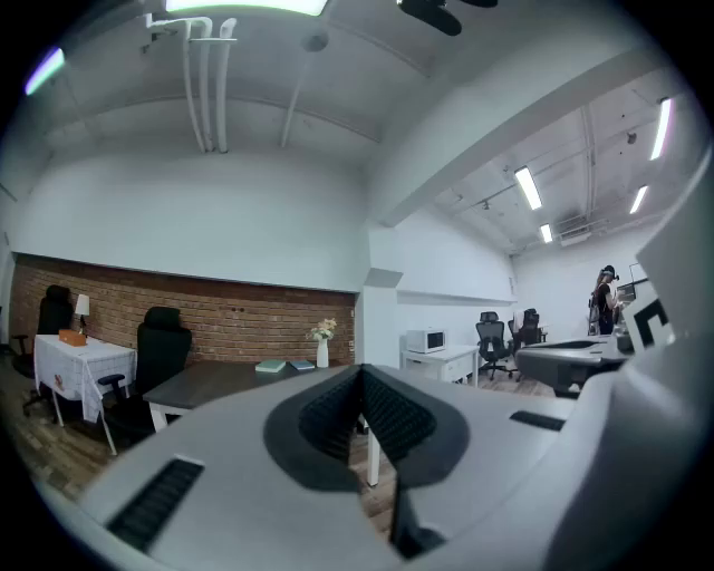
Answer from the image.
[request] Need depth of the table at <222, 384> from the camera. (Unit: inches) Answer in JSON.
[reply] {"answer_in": 27.6}
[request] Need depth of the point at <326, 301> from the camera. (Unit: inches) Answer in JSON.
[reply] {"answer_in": 63.6}
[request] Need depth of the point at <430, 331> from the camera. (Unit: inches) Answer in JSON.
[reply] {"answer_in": 67.2}
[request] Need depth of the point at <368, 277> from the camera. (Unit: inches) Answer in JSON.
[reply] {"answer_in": 62.4}
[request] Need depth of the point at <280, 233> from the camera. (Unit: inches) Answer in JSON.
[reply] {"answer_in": 54.4}
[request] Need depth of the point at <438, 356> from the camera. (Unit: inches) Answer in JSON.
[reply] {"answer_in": 59.7}
